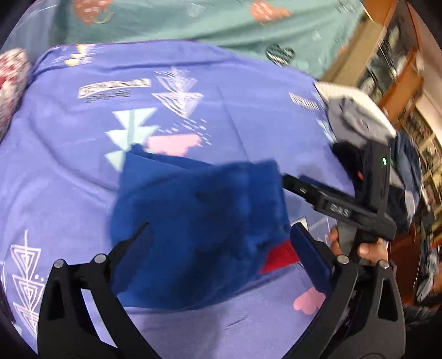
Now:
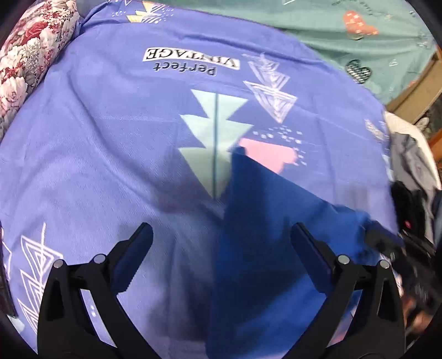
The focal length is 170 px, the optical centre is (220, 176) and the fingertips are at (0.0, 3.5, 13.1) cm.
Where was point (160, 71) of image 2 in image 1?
[92, 103]
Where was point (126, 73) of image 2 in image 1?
[69, 110]
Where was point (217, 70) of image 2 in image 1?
[132, 92]
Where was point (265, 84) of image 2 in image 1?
[172, 91]
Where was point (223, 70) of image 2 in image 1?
[137, 90]
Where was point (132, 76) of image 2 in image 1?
[73, 111]
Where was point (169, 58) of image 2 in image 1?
[97, 92]
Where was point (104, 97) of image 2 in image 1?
[56, 132]
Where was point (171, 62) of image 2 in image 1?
[98, 95]
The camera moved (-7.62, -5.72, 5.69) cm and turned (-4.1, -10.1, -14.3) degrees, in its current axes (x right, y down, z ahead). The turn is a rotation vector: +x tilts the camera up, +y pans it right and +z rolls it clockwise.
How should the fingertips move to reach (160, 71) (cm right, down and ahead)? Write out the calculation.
Same point in image 1: (92, 103)
Lens distortion: too large to triangulate
Depth ≈ 21.9 cm
Right of the camera ≈ -9.4 cm
Down from the camera ≈ -16.6 cm
From the fingertips = (right, down, depth) − fingertips = (-9.4, -16.6, 21.9) − (0.0, 3.5, 13.1) = (-9.4, -20.1, 8.8) cm
Between the fingers? no
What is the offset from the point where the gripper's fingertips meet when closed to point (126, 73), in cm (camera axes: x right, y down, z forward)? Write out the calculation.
Same point in image 1: (69, 110)
Lens distortion: too large to triangulate
Depth ≈ 20.5 cm
Right of the camera ≈ -15.0 cm
Down from the camera ≈ -16.7 cm
From the fingertips = (right, down, depth) − fingertips = (-15.0, -16.7, 20.5) − (0.0, 3.5, 13.1) = (-15.0, -20.2, 7.4) cm
Between the fingers? no
